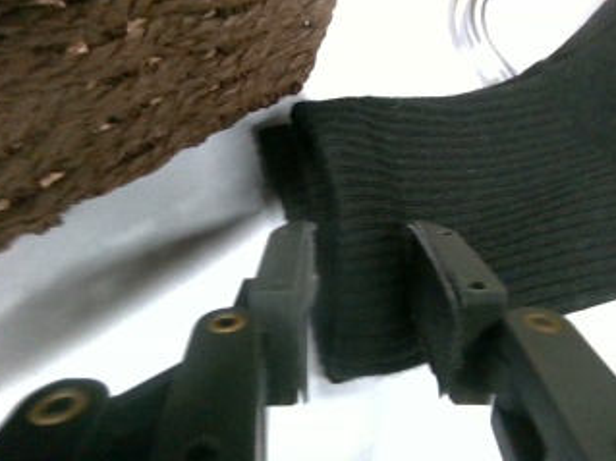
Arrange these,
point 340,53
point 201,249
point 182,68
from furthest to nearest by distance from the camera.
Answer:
point 340,53 → point 201,249 → point 182,68

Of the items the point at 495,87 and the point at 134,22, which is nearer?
the point at 134,22

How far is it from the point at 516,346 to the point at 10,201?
99 millimetres

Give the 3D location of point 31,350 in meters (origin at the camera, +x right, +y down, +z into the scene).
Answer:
(-0.066, 0.029, 0.102)

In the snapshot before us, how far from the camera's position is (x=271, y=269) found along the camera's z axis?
0.252ft

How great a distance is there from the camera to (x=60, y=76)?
0.234 ft

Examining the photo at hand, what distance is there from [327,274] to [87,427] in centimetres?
5.4

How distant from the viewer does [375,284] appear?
95 millimetres

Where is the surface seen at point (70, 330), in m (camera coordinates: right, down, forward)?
(-0.058, 0.025, 0.104)

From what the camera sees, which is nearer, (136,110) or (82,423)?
(82,423)

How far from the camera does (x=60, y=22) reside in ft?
0.204

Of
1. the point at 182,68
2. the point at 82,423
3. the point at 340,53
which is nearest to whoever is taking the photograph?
the point at 82,423

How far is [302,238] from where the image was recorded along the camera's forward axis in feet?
0.287

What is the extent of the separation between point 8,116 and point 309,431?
96 mm

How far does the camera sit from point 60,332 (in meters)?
0.104

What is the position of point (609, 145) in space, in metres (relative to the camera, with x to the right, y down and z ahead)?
(0.097, -0.027, 0.130)

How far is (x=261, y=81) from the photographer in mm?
110

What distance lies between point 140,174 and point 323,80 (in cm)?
6.4

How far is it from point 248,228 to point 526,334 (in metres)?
0.077

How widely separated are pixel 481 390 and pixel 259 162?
0.261 feet

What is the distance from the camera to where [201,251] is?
0.115 metres

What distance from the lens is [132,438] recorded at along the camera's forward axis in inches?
2.22

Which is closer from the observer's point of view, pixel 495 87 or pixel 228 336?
pixel 228 336
